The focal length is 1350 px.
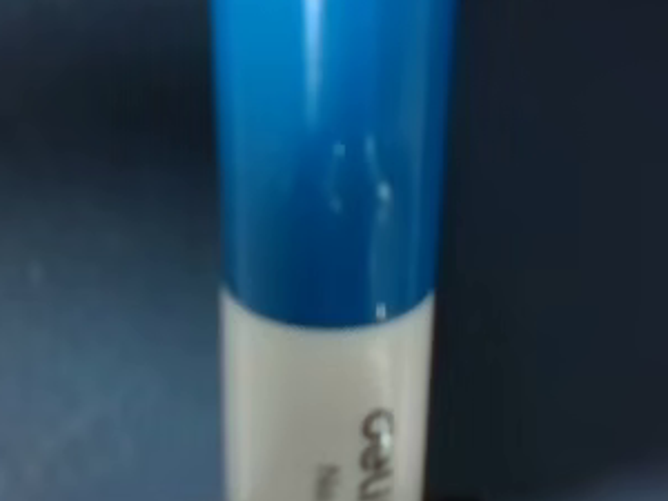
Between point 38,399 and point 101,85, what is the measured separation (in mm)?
36

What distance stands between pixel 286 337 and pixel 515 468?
5.7 centimetres

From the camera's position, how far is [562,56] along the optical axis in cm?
12.4

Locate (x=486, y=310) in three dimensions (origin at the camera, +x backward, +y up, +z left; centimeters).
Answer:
(-13.4, -0.6, -1.5)

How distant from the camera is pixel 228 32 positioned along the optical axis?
0.280ft

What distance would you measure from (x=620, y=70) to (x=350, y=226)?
4.7 cm

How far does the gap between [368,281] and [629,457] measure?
0.201 ft

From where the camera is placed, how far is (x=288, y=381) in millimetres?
93

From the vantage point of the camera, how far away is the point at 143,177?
0.131 m

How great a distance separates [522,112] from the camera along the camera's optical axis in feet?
0.413

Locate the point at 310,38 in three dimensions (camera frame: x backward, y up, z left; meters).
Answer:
(-0.081, 0.013, 0.001)

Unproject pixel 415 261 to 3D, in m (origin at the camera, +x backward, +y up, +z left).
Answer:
(-0.090, -0.001, -0.005)

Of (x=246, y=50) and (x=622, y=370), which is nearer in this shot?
(x=246, y=50)

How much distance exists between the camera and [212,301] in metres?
0.136

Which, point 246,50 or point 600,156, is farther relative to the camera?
point 600,156

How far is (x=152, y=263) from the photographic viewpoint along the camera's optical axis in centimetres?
13.5

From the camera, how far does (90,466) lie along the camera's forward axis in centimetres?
14.4

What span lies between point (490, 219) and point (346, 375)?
4.2 cm

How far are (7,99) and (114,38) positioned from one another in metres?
0.012

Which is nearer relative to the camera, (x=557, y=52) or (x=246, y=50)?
(x=246, y=50)

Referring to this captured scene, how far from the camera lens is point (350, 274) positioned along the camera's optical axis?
8.8 cm
